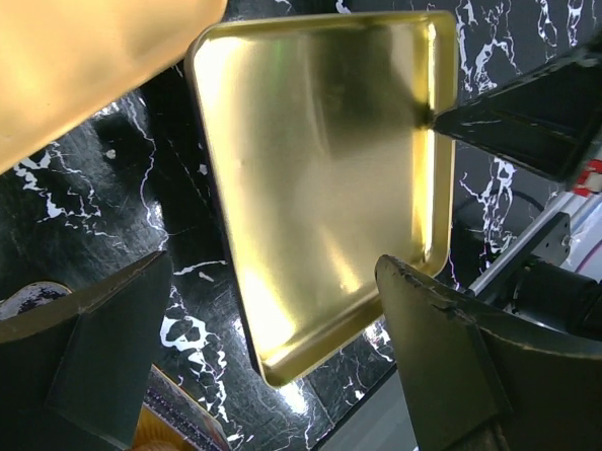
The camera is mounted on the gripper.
The camera is separated from the orange tray at (53, 40) by 165 millimetres.
Aligning the TCP with the orange tray at (53, 40) requires a shift to the left.
